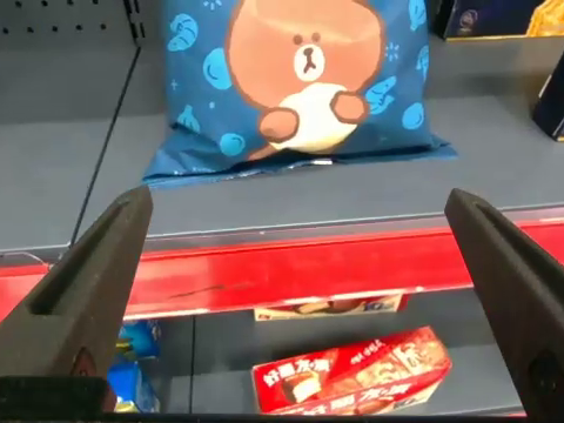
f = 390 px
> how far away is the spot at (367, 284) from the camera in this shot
The spot at (367, 284) sits about 238 mm away.
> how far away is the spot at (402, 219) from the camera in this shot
The spot at (402, 219) sits about 227 mm away.
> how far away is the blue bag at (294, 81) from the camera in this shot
The blue bag at (294, 81) sits about 212 mm away.
